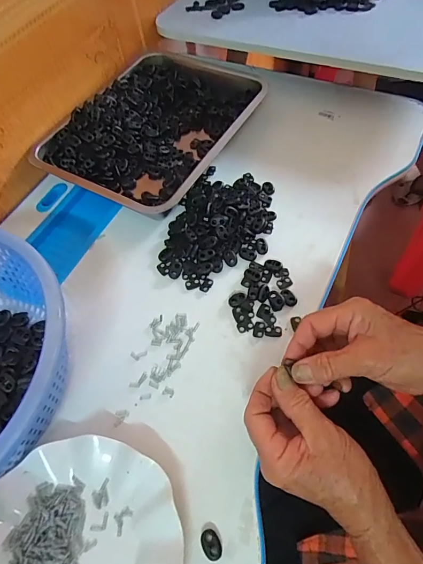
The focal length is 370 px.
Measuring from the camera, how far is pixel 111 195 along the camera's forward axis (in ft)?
1.492

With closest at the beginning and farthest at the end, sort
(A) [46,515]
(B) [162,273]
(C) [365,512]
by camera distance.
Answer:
1. (C) [365,512]
2. (A) [46,515]
3. (B) [162,273]

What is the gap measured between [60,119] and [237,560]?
22.91 inches

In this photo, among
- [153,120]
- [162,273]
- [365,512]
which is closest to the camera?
[365,512]

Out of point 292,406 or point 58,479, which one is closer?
point 292,406

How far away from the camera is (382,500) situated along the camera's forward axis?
27.5 cm

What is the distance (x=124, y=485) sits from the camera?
0.333m

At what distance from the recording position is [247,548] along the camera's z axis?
1.023ft

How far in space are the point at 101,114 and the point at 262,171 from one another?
249mm

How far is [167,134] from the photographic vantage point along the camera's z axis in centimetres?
56.9

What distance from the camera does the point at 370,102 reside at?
587mm

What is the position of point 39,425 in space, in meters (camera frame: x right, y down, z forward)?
(-0.157, 0.131, 0.342)

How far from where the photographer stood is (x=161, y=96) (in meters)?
0.603

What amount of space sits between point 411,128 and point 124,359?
0.519 meters

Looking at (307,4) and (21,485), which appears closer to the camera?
(21,485)

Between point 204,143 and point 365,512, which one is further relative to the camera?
point 204,143

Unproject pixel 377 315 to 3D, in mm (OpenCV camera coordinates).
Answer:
(135, 27, 302)

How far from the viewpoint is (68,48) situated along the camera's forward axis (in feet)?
1.655

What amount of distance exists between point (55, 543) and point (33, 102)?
1.656 feet

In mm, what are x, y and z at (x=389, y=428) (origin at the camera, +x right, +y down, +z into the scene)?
(209, 172, 441)

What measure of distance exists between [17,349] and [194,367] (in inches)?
7.54

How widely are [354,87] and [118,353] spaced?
54.8 centimetres

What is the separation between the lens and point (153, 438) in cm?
36.3
